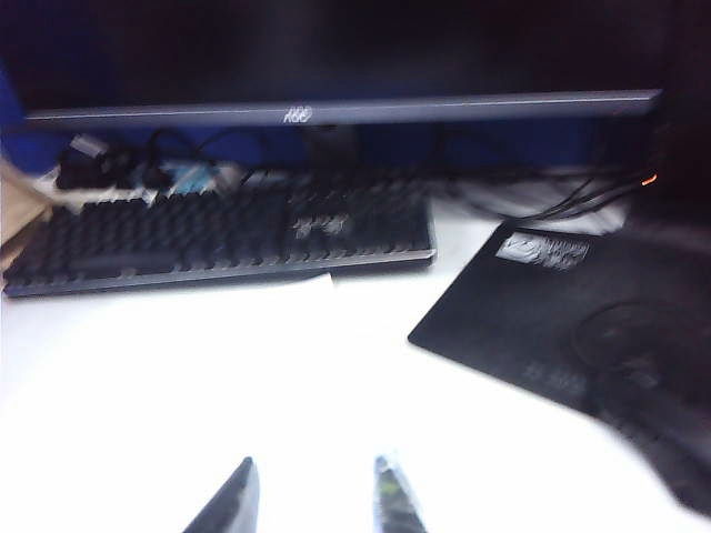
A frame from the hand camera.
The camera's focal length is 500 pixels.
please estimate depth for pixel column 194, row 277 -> Estimated at 48.6 centimeters.
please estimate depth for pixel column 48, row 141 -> Estimated at 70.1 centimeters.
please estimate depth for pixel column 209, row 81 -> Estimated at 47.5 centimeters.
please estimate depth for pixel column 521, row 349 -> Estimated at 39.2 centimeters.
